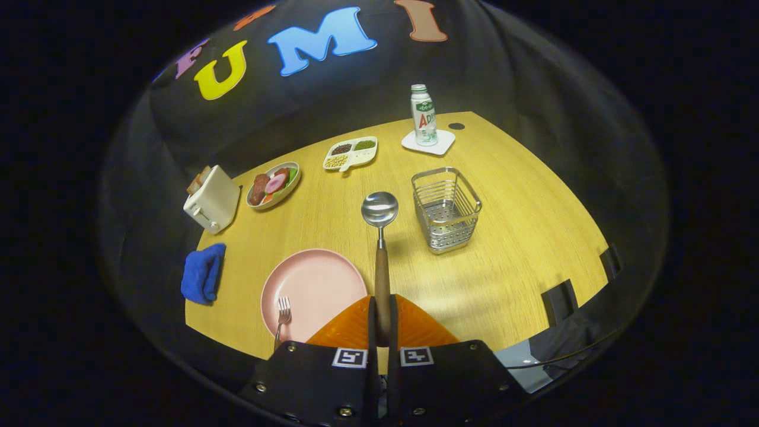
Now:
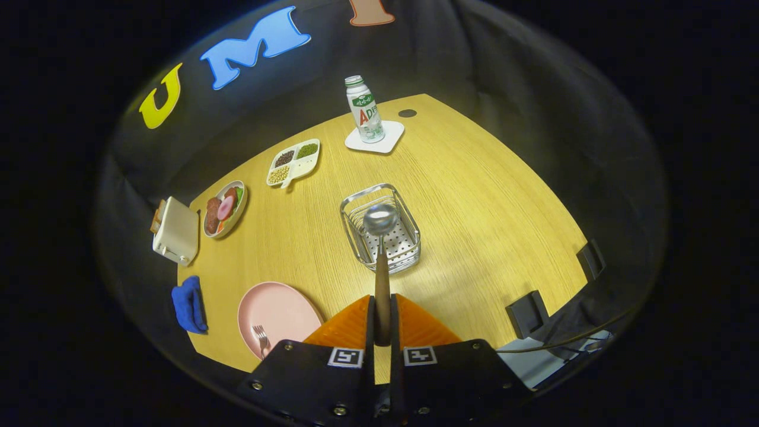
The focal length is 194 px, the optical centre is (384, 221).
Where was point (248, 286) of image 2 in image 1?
[286, 254]
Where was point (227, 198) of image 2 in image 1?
[278, 175]
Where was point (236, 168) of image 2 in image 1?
[289, 152]
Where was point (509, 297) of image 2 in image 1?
[544, 285]
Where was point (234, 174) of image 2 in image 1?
[287, 157]
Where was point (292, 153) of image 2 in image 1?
[349, 145]
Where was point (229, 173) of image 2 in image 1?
[282, 156]
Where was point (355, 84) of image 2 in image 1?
[420, 91]
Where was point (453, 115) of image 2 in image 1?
[497, 132]
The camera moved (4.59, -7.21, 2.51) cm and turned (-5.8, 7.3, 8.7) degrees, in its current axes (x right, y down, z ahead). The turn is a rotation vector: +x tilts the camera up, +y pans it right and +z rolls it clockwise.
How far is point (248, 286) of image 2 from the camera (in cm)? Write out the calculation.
Same point in image 1: (286, 254)
Lens distortion: too large to triangulate
Estimated depth ≈ 30.3 cm
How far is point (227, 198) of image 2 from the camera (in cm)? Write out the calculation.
Same point in image 1: (278, 175)
Lens distortion: too large to triangulate
Estimated depth ≈ 43.0 cm
